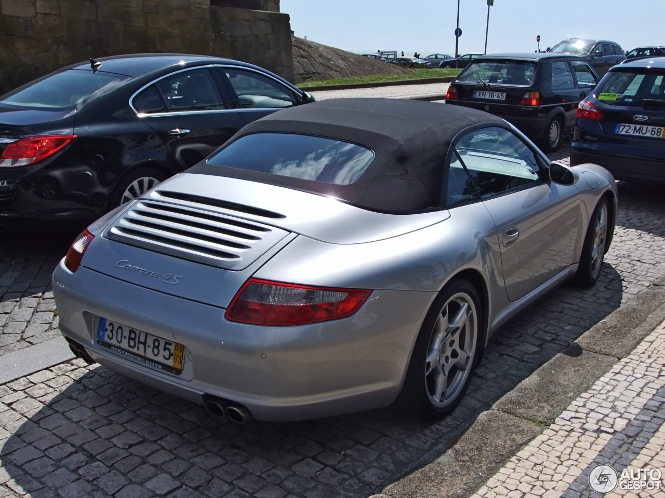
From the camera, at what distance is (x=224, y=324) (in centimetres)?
296

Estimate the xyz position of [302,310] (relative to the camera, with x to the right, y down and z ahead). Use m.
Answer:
(-0.12, 0.25, 2.95)

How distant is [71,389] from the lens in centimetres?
387

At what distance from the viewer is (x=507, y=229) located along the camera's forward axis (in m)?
4.08

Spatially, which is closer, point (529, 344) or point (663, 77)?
point (529, 344)

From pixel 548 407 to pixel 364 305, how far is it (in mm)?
1262

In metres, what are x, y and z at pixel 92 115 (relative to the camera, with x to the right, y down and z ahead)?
(-1.89, -1.05, 5.84)

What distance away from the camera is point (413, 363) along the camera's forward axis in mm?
3357

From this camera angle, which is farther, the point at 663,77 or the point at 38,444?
the point at 663,77

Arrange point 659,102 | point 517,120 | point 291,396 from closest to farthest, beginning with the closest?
point 291,396 → point 659,102 → point 517,120

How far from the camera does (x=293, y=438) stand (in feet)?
11.4

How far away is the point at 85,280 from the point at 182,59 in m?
3.92

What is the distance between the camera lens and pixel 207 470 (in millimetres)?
3174

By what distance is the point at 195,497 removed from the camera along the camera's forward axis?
9.78 feet

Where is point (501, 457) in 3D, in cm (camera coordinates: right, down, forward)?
(74, 92, 324)

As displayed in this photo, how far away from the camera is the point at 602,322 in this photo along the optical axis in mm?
4801

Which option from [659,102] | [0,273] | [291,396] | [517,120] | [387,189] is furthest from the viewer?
[517,120]

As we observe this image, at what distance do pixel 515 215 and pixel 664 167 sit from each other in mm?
4677

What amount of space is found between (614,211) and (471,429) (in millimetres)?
3053

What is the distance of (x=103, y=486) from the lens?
302 cm

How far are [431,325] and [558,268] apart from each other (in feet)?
6.29

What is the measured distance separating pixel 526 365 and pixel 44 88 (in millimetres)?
4630

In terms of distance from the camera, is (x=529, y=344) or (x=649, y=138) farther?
(x=649, y=138)
